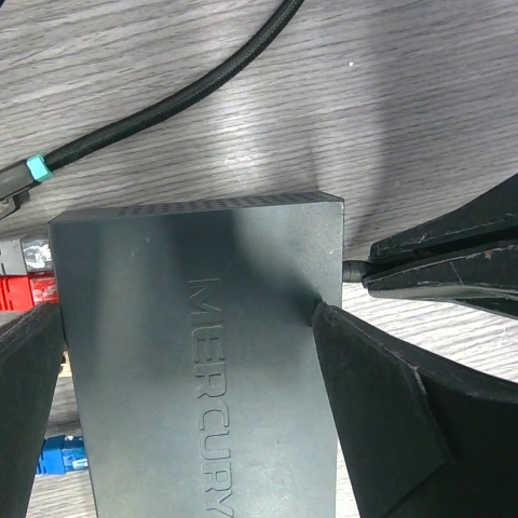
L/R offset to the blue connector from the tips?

5.2 cm left.

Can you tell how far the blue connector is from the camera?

16.9 cm.

